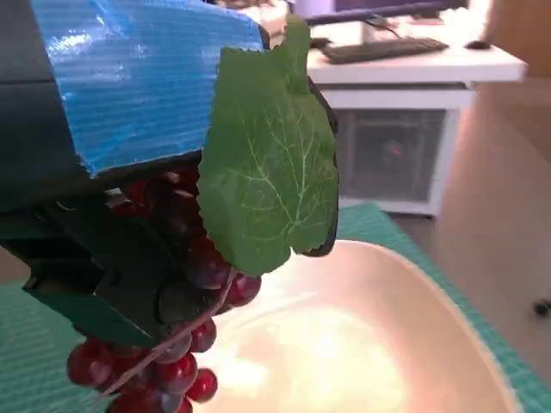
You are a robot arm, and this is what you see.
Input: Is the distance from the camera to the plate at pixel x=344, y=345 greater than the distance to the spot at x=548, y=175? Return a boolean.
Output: False
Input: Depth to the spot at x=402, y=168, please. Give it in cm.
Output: 166.2 cm
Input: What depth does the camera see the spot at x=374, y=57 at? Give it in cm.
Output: 119.7 cm
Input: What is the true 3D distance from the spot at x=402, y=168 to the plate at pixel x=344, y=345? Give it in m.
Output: 1.518 m
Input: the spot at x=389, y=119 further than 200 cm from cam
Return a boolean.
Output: False
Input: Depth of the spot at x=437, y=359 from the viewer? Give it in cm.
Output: 25.2 cm
